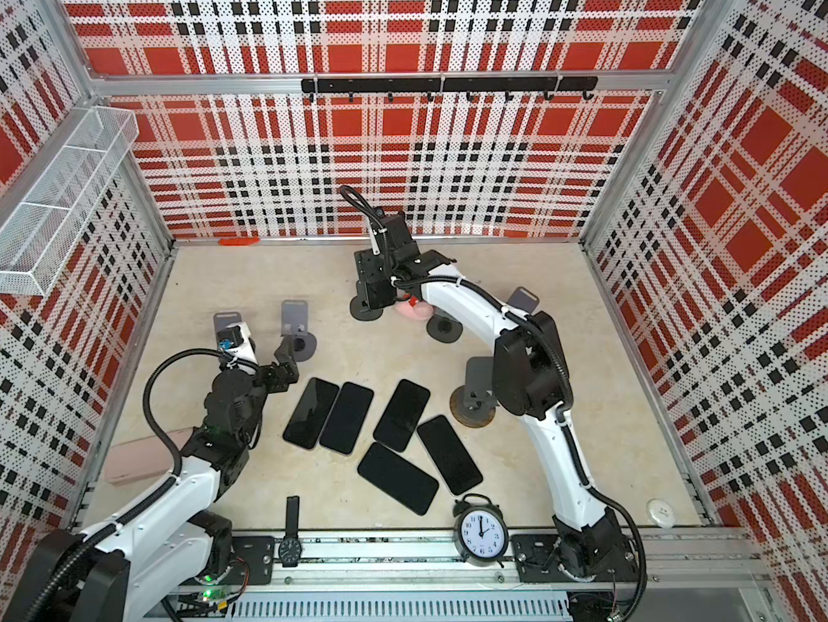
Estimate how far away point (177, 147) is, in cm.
105.1
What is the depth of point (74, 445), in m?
0.877
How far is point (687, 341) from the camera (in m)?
0.906
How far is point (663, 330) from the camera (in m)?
0.981
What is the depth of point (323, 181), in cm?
114.5
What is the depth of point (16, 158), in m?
0.750
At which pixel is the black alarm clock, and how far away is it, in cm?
(479, 531), 75.5 cm
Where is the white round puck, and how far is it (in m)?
(658, 510), 0.793 m
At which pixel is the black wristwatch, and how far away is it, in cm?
(290, 547), 76.0 cm
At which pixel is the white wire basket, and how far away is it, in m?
(25, 254), 0.695 m
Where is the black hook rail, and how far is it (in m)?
(349, 86), 0.894 m
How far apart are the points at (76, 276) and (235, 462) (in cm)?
54.1
